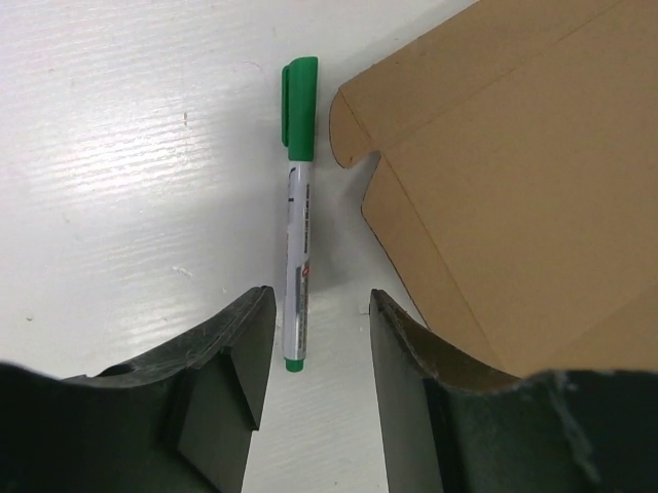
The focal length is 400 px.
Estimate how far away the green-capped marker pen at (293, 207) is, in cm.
18.0
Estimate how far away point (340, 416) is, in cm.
21.6
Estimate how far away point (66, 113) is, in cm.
15.8
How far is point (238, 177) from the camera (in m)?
0.177
